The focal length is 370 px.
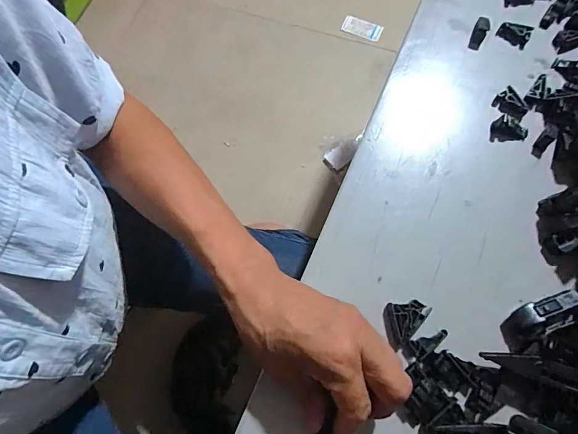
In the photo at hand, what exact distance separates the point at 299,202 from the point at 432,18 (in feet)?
2.05

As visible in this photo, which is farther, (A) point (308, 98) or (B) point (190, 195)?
(A) point (308, 98)

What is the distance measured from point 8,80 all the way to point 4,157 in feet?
0.15

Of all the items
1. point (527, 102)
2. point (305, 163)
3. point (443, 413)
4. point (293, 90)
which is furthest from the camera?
point (293, 90)

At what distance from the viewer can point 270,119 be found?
101.0 centimetres

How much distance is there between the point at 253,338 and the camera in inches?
9.34

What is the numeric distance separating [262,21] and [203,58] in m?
0.20

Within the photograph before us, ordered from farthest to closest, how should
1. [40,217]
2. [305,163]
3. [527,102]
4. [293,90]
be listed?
1. [293,90]
2. [305,163]
3. [527,102]
4. [40,217]

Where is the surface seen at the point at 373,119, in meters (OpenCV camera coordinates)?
(0.078, -0.090, 0.343)

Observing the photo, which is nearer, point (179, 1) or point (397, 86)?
point (397, 86)

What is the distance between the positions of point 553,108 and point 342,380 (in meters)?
0.31

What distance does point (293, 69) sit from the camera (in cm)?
105.8

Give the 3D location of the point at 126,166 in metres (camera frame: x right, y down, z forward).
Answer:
(-0.132, -0.041, 0.300)

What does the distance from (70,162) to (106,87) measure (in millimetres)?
67

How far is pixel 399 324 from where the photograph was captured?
274 mm

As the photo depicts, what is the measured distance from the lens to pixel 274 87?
3.430 feet

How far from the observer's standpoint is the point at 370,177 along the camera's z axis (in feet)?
1.07

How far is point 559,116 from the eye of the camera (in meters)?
0.33

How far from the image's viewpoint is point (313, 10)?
137.2 cm

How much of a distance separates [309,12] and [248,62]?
516mm

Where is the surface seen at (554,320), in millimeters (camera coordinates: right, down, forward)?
(193, 75, 270)

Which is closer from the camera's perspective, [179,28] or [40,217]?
[40,217]

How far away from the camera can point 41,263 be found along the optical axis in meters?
0.21
